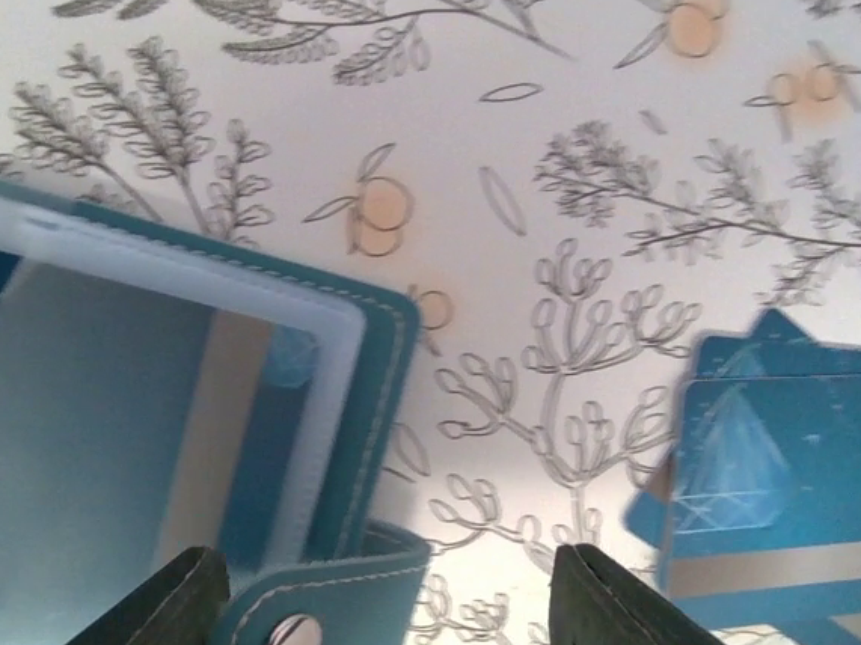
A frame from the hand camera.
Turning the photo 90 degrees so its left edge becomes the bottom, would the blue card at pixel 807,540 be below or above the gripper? above
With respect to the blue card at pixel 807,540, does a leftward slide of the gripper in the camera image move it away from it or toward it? away from it
